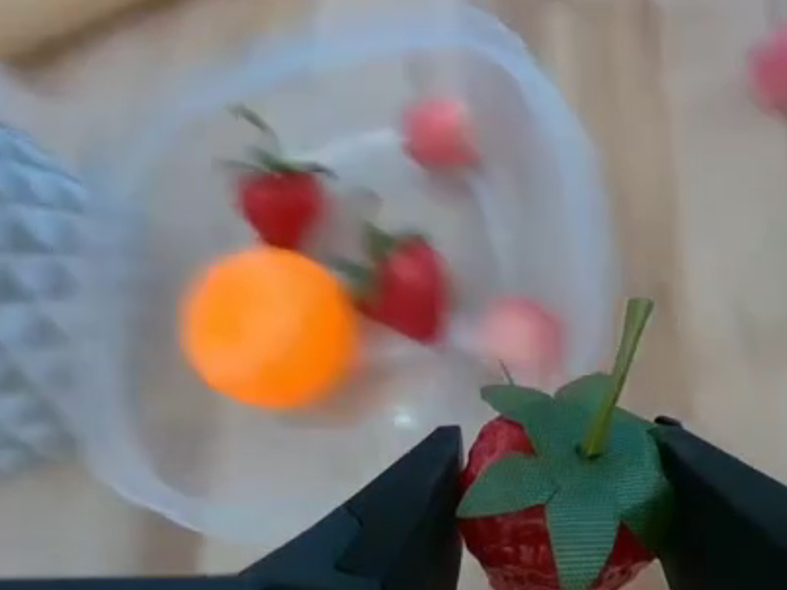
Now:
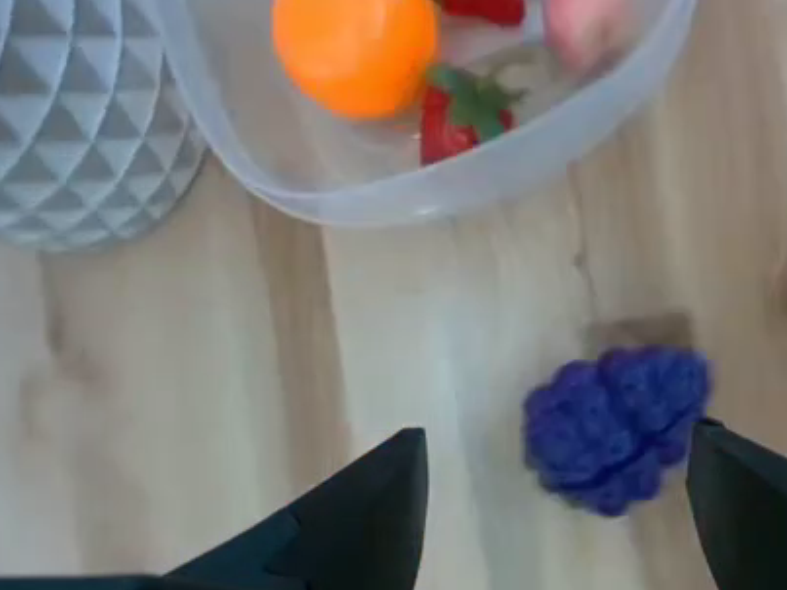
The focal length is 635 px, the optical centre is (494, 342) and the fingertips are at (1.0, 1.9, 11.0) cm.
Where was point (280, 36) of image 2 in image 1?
[191, 342]
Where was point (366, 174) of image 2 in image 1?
[266, 462]
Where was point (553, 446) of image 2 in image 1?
out of view
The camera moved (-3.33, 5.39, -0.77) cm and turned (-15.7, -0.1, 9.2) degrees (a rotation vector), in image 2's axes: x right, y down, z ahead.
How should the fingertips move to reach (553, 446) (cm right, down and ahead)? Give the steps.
Same point in image 1: out of view, so can't triangulate
Depth ≈ 18.8 cm
Right of the camera = (x − centre x) × depth ÷ focal length = (553 − 494) × 18.8 ÷ 635 = 1.7 cm
Down from the camera = (y − centre y) × depth ÷ focal length = (446 − 342) × 18.8 ÷ 635 = 3.1 cm
From the fingertips = (right, down, depth) − fingertips = (1.7, 3.1, 18.8) − (1.0, 1.9, 11.0) = (0.7, 1.2, 7.8) cm
Between the fingers? no
